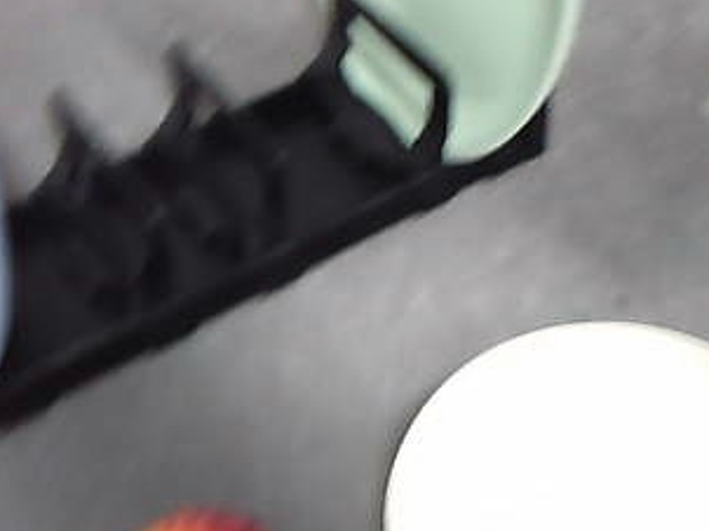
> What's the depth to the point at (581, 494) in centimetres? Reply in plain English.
The camera sees the point at (581, 494) at a depth of 46.5 cm.
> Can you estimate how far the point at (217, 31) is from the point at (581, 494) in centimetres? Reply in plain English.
The actual distance between the point at (581, 494) and the point at (217, 31) is close to 39.2 cm.
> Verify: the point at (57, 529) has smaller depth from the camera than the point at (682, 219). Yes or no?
yes
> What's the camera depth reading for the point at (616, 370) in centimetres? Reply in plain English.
From where the picture was taken, the point at (616, 370) is about 50.7 cm away.
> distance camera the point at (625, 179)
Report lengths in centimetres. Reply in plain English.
The point at (625, 179) lies at roughly 59.9 cm from the camera.
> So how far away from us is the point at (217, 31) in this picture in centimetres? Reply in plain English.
Measured from the camera, the point at (217, 31) is 70.7 cm away.
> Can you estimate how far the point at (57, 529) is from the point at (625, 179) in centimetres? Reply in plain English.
A straight line from the point at (625, 179) to the point at (57, 529) would be 34.8 cm long.
